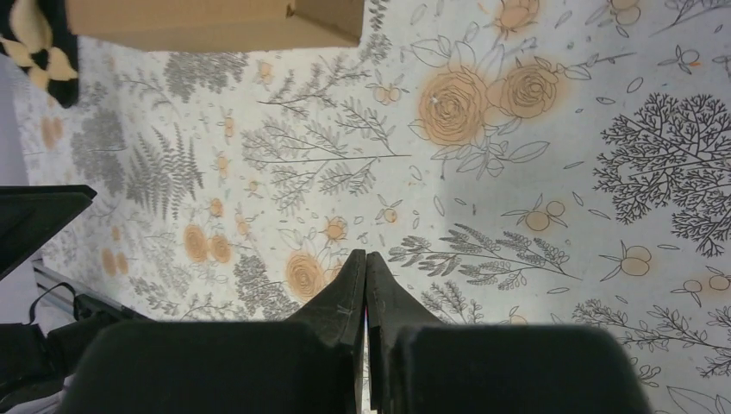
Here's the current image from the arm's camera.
Q: Looking at this photo, what's the depth of pixel (x=109, y=185) (m)? Roughly is fine.
A: Roughly 0.46 m
Q: Does pixel (x=293, y=34) appear deeper in the image than pixel (x=288, y=60)? Write 1 for yes and 0 for no.
A: 0
Q: What depth does the camera see pixel (x=231, y=270) at (m)? Roughly is fine.
A: Roughly 0.35 m
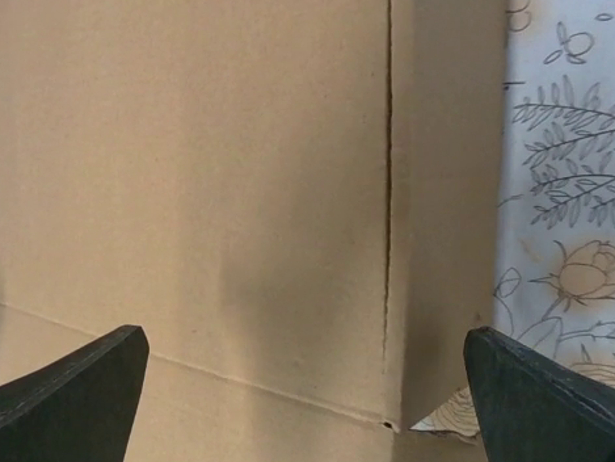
Q: Looking at this photo, what's the depth of pixel (x=342, y=406) (m)? Roughly is fine.
A: Roughly 0.15 m
Q: Does pixel (x=78, y=37) appear deeper in the image than pixel (x=286, y=253)? Write 1 for yes and 0 for no.
A: 1
Q: What depth does the camera see pixel (x=248, y=142) at (m)? Roughly is fine.
A: Roughly 0.17 m
